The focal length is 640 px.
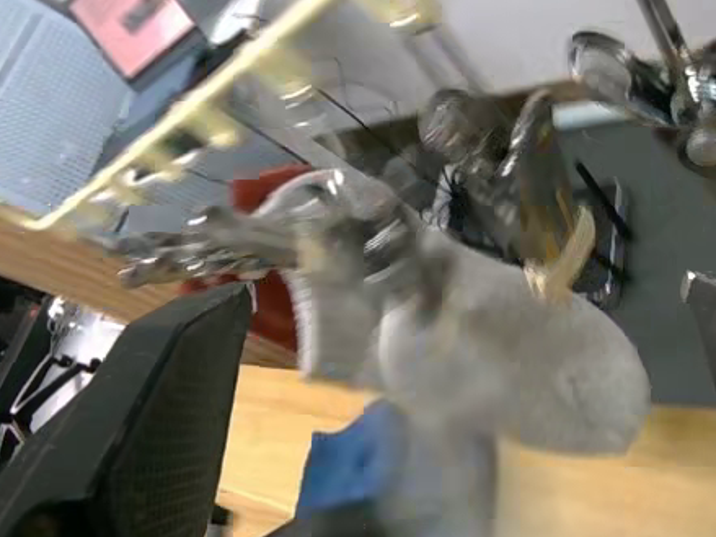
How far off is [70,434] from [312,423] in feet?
1.495

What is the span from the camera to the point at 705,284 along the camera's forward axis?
9.5 centimetres

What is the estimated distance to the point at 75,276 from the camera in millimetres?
547

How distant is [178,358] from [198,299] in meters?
0.017

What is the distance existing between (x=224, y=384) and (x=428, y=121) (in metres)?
0.112

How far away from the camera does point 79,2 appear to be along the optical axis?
1.420 m

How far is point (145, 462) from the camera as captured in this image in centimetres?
7.0

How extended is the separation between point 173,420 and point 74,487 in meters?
0.017

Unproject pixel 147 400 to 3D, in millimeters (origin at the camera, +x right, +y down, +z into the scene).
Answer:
(-22, 14, 71)

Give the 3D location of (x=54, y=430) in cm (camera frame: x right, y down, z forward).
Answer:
(-3.0, 1.6, 6.7)

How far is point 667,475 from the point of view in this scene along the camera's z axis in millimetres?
297

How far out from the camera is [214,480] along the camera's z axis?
0.299 feet

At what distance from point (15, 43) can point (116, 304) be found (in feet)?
4.355

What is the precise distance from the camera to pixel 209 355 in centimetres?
8.9

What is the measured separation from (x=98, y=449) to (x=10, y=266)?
20.63 inches

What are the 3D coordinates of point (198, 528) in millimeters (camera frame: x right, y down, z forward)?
(-20, 33, 85)

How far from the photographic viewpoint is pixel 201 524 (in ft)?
0.280

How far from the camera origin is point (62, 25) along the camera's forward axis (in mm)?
1608
